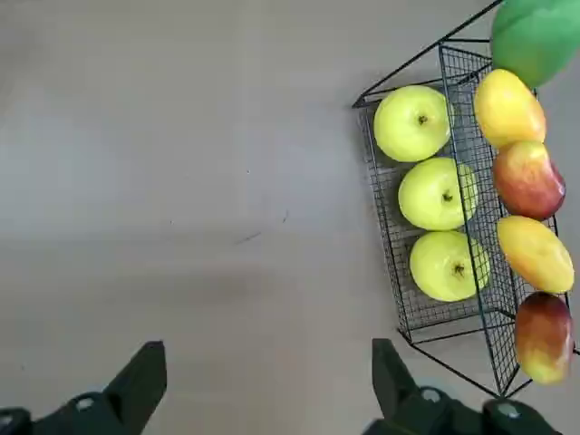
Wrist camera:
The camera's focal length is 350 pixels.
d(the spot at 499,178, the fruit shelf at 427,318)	30 centimeters
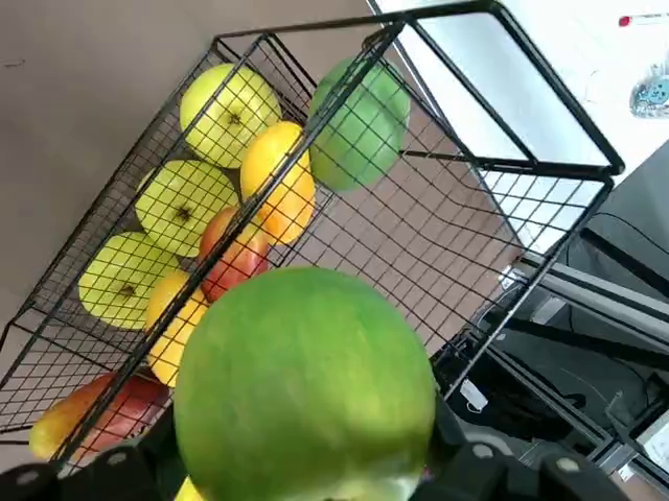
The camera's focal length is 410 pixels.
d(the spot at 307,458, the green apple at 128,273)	41 centimeters
